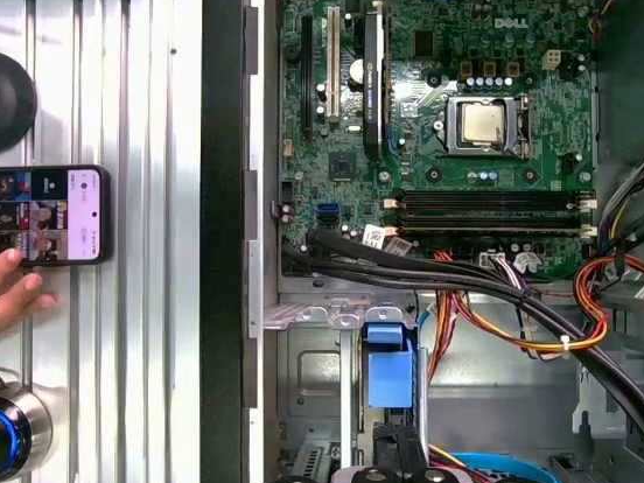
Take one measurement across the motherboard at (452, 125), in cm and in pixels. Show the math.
True size: about 24.3 cm
Edge pixels: (283, 123), (591, 128)
Apparent size = sqrt((591 - 283)^2 + (128 - 123)^2) = 308 px
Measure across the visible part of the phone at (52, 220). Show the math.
True size: about 7.9 cm
Edge pixels: (52, 167), (52, 265)
Apparent size = 265 - 167 = 98 px
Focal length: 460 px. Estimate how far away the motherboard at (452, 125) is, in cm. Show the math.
Depth = focal length * true size / apparent size = 460 * 24.3 / 308 = 36.3 cm
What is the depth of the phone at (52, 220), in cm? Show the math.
Depth = focal length * true size / apparent size = 460 * 7.9 / 98 = 37.1 cm
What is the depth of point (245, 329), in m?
0.207
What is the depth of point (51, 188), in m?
0.366
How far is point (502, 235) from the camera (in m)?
0.342
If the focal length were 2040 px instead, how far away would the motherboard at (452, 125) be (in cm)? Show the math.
Depth = focal length * true size / apparent size = 2040 * 24.3 / 308 = 160.9 cm
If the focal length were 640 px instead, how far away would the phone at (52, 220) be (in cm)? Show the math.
Depth = focal length * true size / apparent size = 640 * 7.9 / 98 = 51.6 cm
